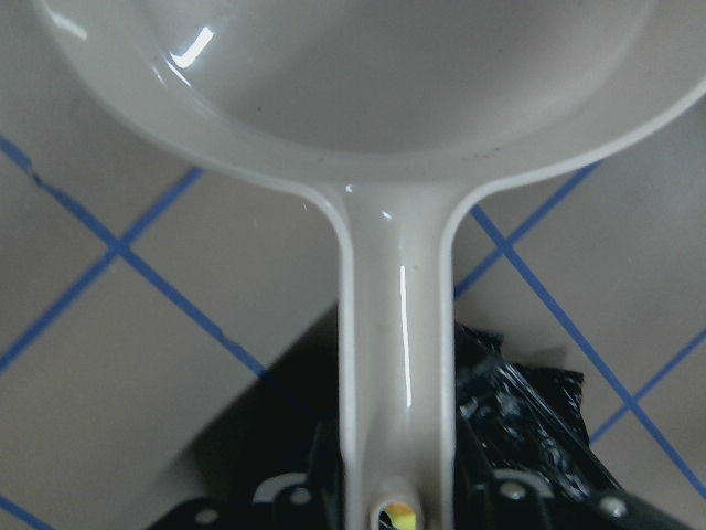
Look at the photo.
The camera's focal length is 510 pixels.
> Is pixel column 87, row 488 at less than 0.7 metres from the camera?
yes
> How far back from the lens is pixel column 72, row 485? [m]
The camera is 0.453 metres from pixel column 72, row 485.
> How far from the camera would you say pixel column 343, row 266 is? [m]
Pixel column 343, row 266 sits about 0.138 metres away.
> Which one's further back, pixel column 673, row 193 or pixel column 409, row 107?
The farther one is pixel column 673, row 193.
> how far past pixel column 618, row 30 is pixel column 544, row 243, depth-wise
[m]
Pixel column 544, row 243 is 0.299 metres farther back.
